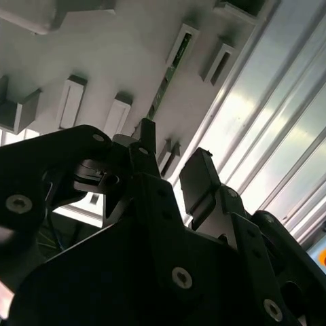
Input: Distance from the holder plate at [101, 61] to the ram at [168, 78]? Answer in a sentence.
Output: The ram at [168, 78] and the holder plate at [101, 61] are 6.3 centimetres apart.
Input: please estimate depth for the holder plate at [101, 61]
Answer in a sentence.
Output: The depth of the holder plate at [101, 61] is 24.5 centimetres.
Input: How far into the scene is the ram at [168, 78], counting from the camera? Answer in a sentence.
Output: The camera is separated from the ram at [168, 78] by 25.0 centimetres.
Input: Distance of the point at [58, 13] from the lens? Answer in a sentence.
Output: The point at [58, 13] lies at roughly 11.2 centimetres from the camera.
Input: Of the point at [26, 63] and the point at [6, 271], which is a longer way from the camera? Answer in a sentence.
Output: Between the point at [6, 271] and the point at [26, 63], the one that lies farther from the camera is the point at [26, 63].
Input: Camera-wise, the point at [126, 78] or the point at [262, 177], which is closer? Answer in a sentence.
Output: Between the point at [262, 177] and the point at [126, 78], the nearer to the camera turns out to be the point at [126, 78].
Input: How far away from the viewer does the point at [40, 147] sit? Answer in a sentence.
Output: The depth of the point at [40, 147] is 9.1 centimetres.
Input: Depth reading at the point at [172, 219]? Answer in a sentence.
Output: The point at [172, 219] sits 8.3 centimetres from the camera.
